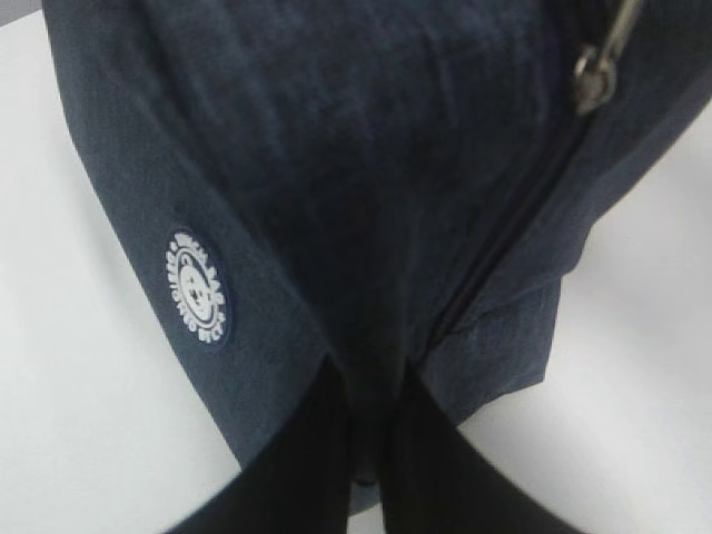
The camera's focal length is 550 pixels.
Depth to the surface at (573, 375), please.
Around 21.1 cm.
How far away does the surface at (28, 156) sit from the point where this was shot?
Around 27.3 cm.
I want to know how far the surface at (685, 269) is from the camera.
Around 22.7 cm.
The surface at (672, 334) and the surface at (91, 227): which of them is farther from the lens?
The surface at (91, 227).
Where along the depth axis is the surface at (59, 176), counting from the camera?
Around 26.7 cm.
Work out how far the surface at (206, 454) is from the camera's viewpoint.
Around 20.6 cm.
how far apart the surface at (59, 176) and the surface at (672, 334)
Around 28.0 cm.
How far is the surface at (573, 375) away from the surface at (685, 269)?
Around 6.8 cm.
